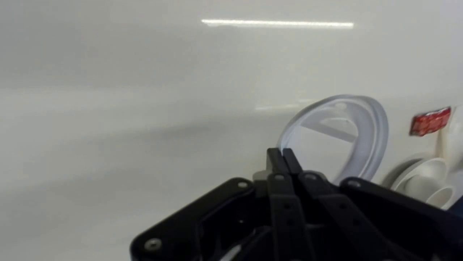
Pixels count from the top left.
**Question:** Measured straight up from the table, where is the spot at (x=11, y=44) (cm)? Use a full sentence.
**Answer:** The spot at (x=11, y=44) is 0.0 cm above the table.

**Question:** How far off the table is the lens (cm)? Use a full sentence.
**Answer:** The lens's height over the table is 24.3 cm.

